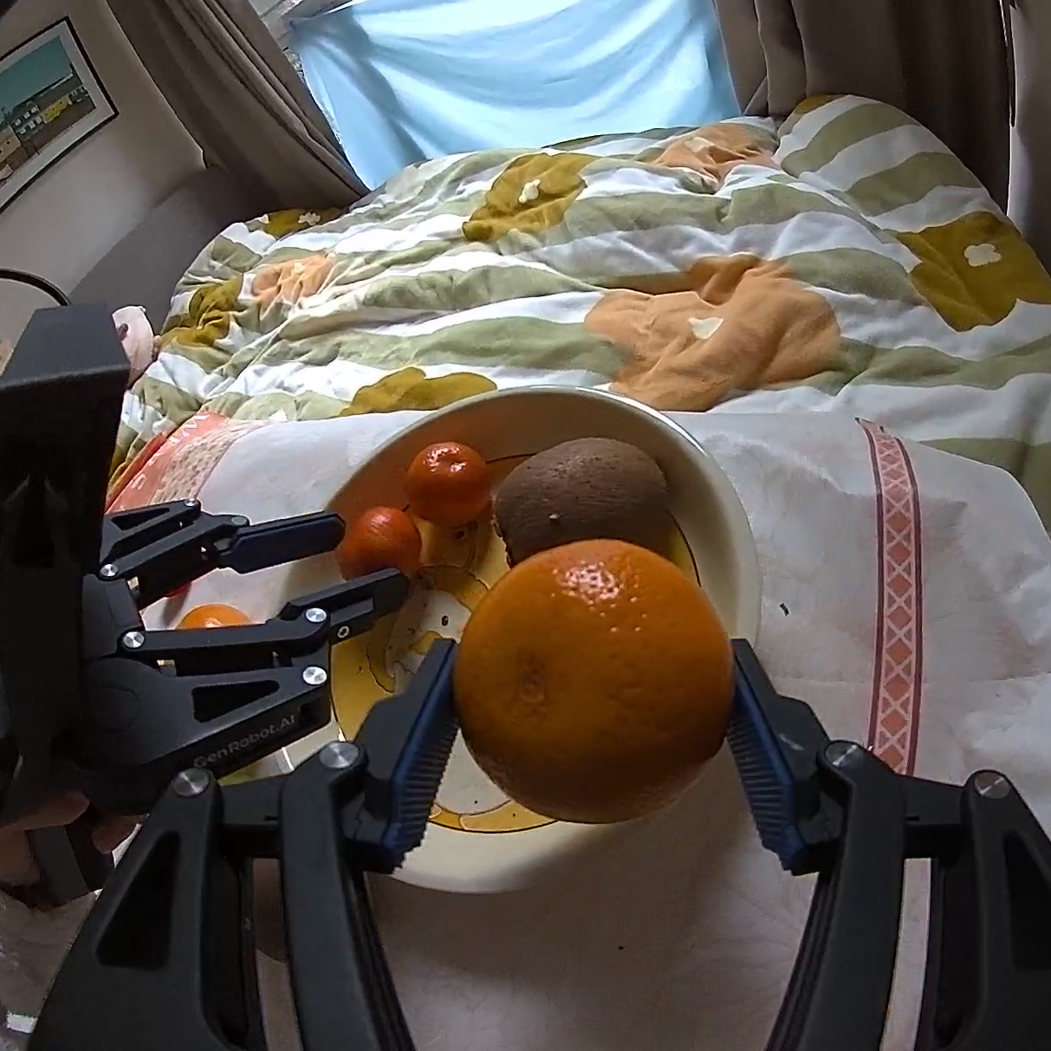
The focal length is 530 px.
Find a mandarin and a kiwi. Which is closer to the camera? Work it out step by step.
Mandarin: pixel (593, 689), depth: about 8.5 cm
Kiwi: pixel (593, 485), depth: about 17.6 cm
Depths: 8.5 < 17.6
Closer: mandarin
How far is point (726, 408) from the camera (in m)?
0.482
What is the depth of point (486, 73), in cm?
100.6
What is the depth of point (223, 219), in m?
1.145
